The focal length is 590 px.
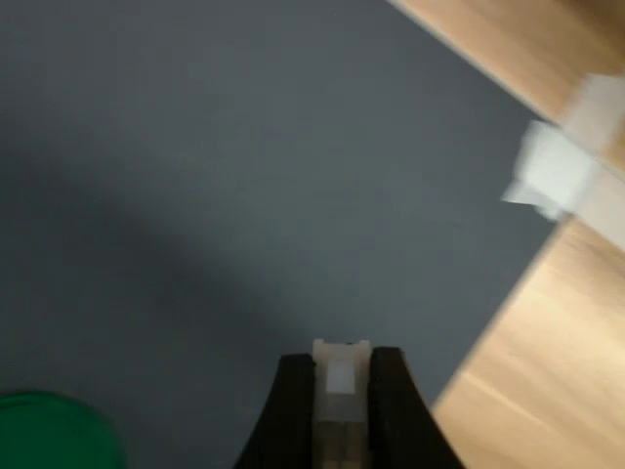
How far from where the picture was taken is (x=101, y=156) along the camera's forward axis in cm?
28.2

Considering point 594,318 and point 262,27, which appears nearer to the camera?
point 262,27

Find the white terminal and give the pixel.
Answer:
(340,371)

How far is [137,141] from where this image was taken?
28.3cm

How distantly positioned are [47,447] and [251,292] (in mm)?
127

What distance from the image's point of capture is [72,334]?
11.58 inches

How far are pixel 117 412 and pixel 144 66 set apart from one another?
0.171 m

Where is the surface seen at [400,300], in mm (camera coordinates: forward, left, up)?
(313, -46, -35)

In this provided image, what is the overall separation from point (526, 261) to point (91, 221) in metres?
0.224

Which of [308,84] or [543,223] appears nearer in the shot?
[308,84]

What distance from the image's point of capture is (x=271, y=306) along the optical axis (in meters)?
0.304

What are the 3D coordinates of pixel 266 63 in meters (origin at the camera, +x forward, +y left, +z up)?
(0.285, 0.022, 0.081)

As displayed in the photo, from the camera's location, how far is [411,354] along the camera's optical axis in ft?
1.044

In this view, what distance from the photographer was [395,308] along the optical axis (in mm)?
313

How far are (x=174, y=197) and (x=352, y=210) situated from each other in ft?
0.290

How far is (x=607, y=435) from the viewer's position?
344 mm

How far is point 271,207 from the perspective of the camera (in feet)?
0.972
